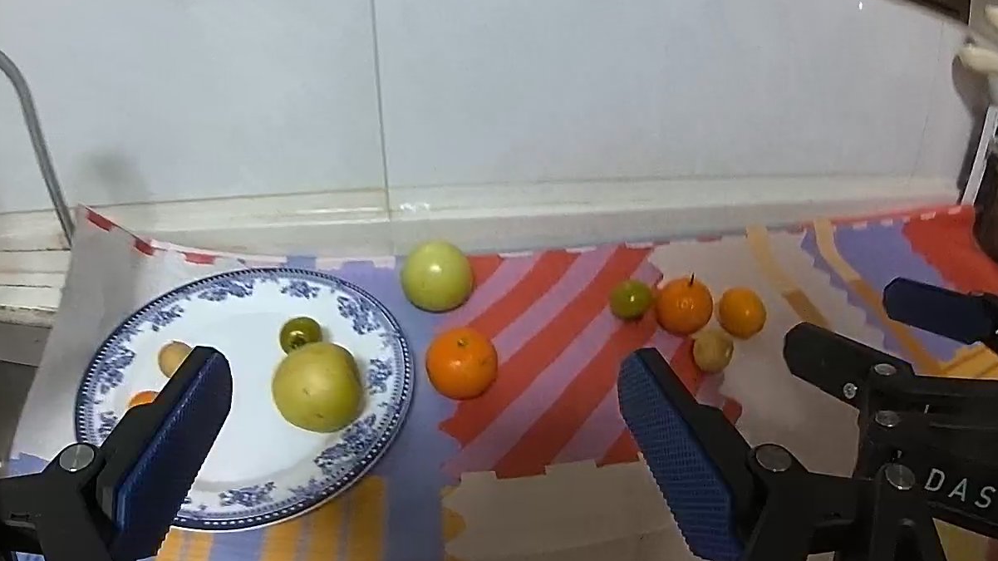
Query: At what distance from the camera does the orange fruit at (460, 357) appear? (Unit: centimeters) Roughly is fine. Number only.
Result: 27
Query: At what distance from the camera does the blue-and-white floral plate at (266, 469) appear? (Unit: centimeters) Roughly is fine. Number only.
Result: 23
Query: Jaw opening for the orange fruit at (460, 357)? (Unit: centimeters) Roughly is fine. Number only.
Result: 4
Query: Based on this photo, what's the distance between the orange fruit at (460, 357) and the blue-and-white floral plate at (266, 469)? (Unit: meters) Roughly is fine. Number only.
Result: 0.12
